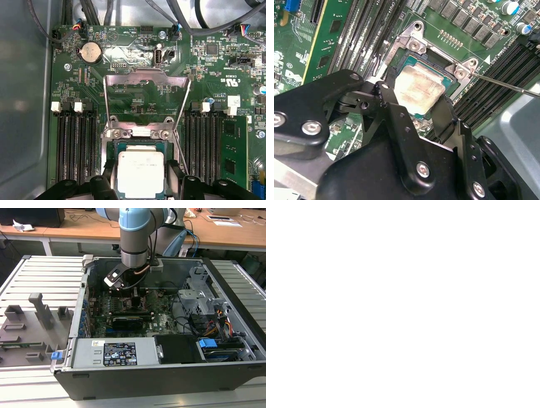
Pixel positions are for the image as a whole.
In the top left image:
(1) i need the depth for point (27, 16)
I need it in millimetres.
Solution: 129 millimetres
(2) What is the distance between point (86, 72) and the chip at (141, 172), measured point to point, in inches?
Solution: 4.3 inches
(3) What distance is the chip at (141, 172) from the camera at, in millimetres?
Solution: 152 millimetres
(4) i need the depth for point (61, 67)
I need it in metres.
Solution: 0.164 metres
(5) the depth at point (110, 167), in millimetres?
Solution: 137 millimetres
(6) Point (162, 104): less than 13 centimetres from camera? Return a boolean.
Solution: false
